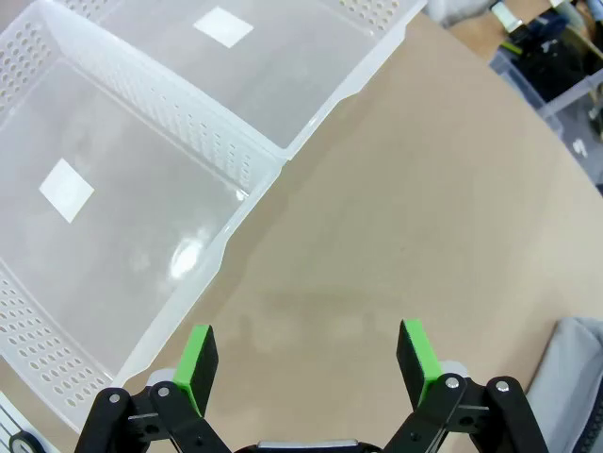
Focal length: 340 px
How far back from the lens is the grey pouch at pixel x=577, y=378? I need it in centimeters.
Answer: 24.4 cm, roughly.
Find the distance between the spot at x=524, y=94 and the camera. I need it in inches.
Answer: The depth is 54.3 in.
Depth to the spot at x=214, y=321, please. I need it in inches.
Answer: That's 9.8 in.
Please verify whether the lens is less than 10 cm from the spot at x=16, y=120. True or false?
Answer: false
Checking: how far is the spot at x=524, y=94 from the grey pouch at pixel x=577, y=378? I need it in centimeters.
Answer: Just about 165.2 cm.
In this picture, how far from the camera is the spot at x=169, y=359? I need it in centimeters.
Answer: 23.8 cm, roughly.
